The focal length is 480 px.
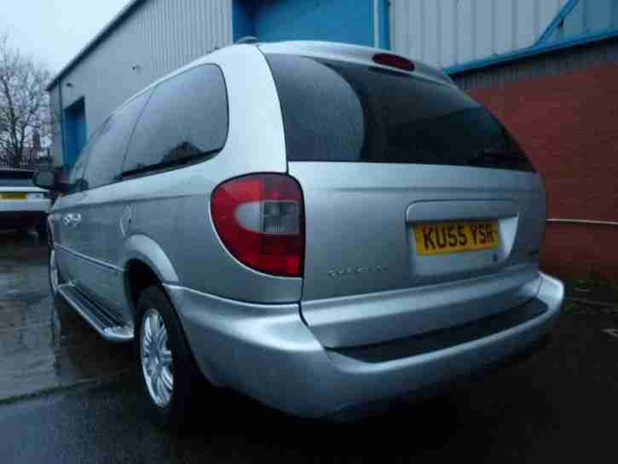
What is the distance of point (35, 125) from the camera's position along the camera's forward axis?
23935 mm

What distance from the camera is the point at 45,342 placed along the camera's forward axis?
11.9 ft

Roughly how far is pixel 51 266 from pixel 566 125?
5444 mm

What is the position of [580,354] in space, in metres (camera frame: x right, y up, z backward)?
(1.82, -0.82, -3.23)

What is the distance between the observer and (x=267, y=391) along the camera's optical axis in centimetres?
157

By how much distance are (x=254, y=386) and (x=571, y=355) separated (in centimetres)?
254

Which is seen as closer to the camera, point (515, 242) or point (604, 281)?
point (515, 242)

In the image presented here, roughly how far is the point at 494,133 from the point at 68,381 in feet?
9.03

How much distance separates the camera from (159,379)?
2.23m

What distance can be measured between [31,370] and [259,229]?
2374 mm

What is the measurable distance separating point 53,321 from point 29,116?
77.7 feet

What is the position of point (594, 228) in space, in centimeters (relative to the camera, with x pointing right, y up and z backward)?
(287, 4, -486)

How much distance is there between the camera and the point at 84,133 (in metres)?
21.1

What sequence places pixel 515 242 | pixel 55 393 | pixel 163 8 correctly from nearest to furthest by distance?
pixel 515 242, pixel 55 393, pixel 163 8

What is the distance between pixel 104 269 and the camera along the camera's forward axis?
9.32ft

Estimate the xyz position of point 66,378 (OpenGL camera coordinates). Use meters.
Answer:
(-1.47, -0.89, -2.94)

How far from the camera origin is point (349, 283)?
160 cm

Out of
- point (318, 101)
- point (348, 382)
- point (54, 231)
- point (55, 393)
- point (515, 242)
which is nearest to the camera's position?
point (348, 382)

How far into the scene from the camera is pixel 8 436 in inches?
89.7

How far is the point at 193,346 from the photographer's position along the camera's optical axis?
1856 millimetres

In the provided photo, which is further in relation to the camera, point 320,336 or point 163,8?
point 163,8

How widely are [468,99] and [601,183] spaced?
3175 millimetres

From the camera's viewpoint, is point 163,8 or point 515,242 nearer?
point 515,242
